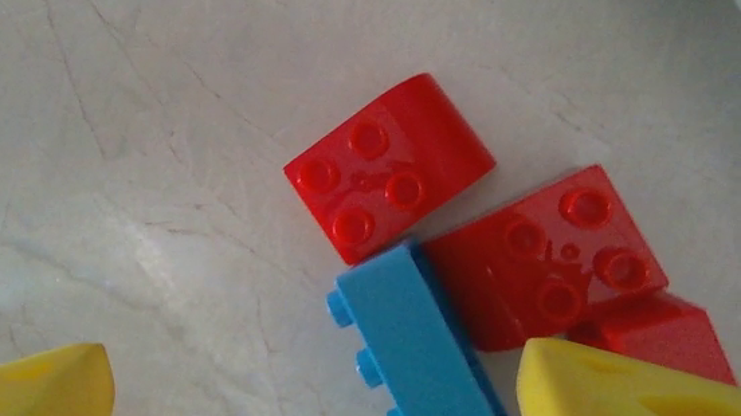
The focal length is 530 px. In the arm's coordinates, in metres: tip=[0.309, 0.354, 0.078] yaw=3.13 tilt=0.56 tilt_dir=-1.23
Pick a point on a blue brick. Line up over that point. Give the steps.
Blue brick: pixel (426, 372)
Where the gripper would land: (341, 328)
Gap right in the image: about 0.019 m
Gap up in the image: about -0.009 m
Image right, in the arm's axes = (cos(yaw), sin(yaw)) = (cos(3.13), sin(3.13)) = (-1.000, 0.012)
Image up, in the arm's axes = (-sin(yaw), cos(yaw)) = (-0.012, -1.000)
Move = gap right * image right + gap up * image up = 0.019 * (-1.000, 0.012) + (-0.009) * (-0.012, -1.000) = (-0.019, 0.009) m
Goal = tip + move = (0.309, 0.354) + (-0.019, 0.009) = (0.290, 0.363) m
Length of the move = sqrt((-0.019)^2 + 0.009^2) = 0.021 m
Lined up already (within 0.02 m)? 0.021 >= 0.02, so no
